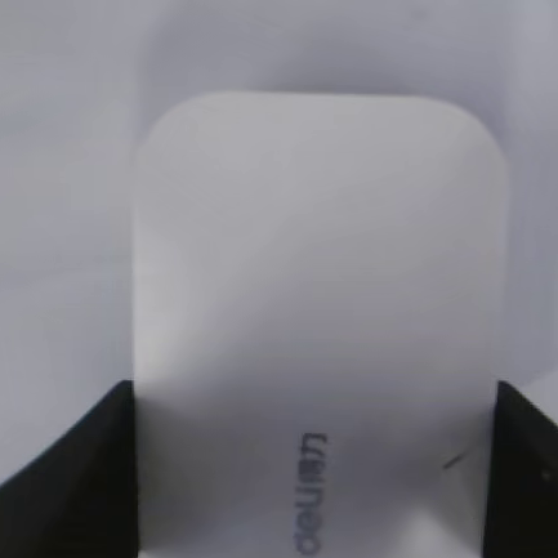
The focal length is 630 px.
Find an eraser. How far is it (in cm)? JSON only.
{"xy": [320, 322], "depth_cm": 10.5}
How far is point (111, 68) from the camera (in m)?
0.12
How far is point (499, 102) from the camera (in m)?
0.12
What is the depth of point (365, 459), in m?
0.11
